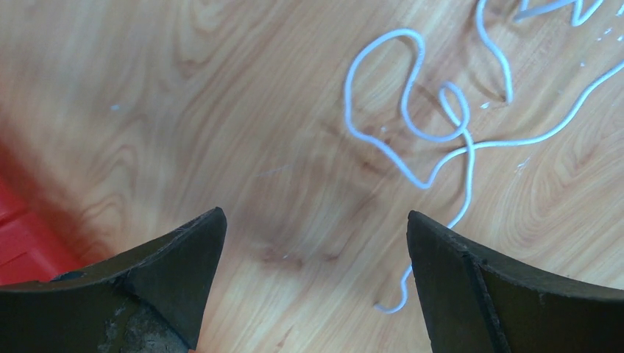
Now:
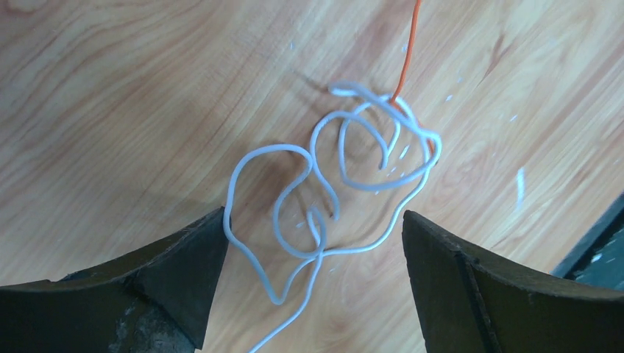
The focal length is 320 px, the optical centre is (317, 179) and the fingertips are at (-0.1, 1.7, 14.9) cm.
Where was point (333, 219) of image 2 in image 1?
[506, 102]
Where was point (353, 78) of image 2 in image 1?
out of view
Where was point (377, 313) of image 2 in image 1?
[578, 228]
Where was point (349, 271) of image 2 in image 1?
[542, 169]
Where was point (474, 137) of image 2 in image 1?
out of view
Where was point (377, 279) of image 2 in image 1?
[578, 183]
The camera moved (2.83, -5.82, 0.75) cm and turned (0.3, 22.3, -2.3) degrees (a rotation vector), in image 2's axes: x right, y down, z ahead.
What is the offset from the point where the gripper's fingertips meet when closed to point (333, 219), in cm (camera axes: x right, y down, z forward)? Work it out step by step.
In image 1: (506, 102)
Lens distortion: small
Corrected for the turn = (506, 102) rotated by (-0.3, -22.3, 2.3) degrees = (366, 118)
Shift in y = 118 - 219 = -101 px
Pixels from centre = 118 - 179 = -61 px
Depth = (focal length * move down - pixels from centre * move ahead) / shift = (320 * (-5.82) - (-61) * 0.75) / (-101) = (-1862.4 - (-45.75)) / (-101) = -1816.65 / (-101) = 18.0 cm
Right of the camera = (x - centre x) * depth / focal length = (333 - 317) * 18.0 / 320 = 0.9 cm
Down from the camera = (y - centre y) * depth / focal length = (219 - 179) * 18.0 / 320 = 2.2 cm
From the fingertips = (right, down, depth) - fingertips = (0.9, 2.2, 18.0) - (-0.1, 1.7, 14.9) = (1.0, 0.5, 3.1) cm
Between the fingers? no
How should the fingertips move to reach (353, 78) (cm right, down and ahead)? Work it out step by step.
In image 1: out of view, so can't triangulate
Depth by eye: about 15.1 cm
Right of the camera = (x - centre x) * depth / focal length = (353 - 317) * 15.1 / 320 = 1.7 cm
Down from the camera = (y - centre y) * depth / focal length = (78 - 179) * 15.1 / 320 = -4.8 cm
From the fingertips = (right, down, depth) - fingertips = (1.7, -4.8, 15.1) - (-0.1, 1.7, 14.9) = (1.8, -6.5, 0.2) cm
Between the fingers? no
